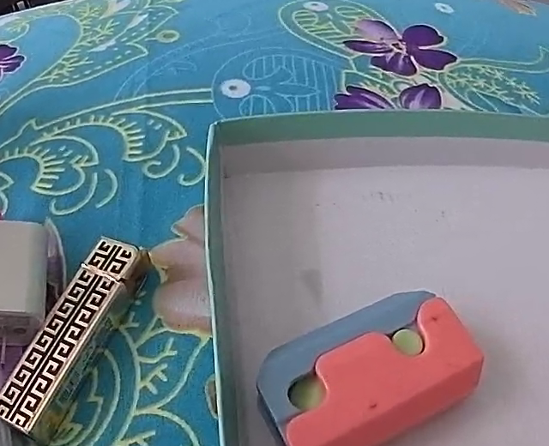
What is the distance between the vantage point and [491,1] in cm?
35.3

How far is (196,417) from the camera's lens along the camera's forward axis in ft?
0.535

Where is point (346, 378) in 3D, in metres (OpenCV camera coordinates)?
(0.022, 0.045, 0.150)

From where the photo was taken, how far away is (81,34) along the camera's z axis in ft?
1.005

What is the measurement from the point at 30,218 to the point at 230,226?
0.302 feet

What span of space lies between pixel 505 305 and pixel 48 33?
303 millimetres

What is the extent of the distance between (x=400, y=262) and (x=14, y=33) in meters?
0.287

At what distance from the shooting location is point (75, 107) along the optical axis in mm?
263

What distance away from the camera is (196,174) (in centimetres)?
23.5

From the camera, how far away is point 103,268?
18.6 cm

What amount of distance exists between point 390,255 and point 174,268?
8.5cm

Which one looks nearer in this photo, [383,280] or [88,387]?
[88,387]

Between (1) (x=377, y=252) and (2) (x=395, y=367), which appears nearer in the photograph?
(2) (x=395, y=367)

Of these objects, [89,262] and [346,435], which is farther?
[89,262]

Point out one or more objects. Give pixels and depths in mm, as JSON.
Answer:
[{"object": "white tray", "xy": [531, 250], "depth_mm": 211}]

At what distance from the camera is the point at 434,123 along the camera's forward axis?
0.734ft

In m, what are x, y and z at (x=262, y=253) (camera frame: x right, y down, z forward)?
(-0.005, 0.012, 0.204)

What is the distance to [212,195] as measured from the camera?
0.619ft
